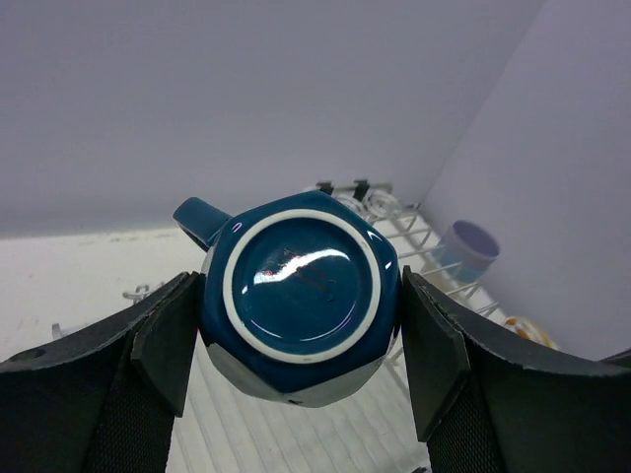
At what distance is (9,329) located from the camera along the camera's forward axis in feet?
1.49

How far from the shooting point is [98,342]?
0.08m

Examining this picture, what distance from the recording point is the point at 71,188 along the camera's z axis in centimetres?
56.8

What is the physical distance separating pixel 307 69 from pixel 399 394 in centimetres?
51.7

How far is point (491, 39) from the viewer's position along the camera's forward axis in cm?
73.2

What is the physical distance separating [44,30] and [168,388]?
0.51m

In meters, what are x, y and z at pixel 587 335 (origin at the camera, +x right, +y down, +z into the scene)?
(0.497, 0.180, 0.712)

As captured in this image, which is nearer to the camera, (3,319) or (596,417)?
(596,417)

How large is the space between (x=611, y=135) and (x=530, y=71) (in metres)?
0.21

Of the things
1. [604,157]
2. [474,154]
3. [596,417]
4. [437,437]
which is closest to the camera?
[596,417]

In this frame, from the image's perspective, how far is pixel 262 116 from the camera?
62.9 centimetres

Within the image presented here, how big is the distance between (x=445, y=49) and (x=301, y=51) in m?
0.29

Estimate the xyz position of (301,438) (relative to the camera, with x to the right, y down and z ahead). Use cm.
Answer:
(-2.5, 24.7, 47.4)

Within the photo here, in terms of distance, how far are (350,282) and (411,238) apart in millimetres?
787

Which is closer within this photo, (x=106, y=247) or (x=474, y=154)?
(x=106, y=247)

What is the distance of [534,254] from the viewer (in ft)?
2.58

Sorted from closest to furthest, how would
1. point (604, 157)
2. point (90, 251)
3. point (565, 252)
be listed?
point (90, 251)
point (604, 157)
point (565, 252)

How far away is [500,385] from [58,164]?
0.63 metres

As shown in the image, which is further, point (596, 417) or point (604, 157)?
point (604, 157)

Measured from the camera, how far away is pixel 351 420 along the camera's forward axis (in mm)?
511

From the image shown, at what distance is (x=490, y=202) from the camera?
2.846 feet

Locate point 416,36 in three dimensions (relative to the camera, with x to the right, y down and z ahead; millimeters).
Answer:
(162, -347, 652)

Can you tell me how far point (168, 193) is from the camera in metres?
0.65
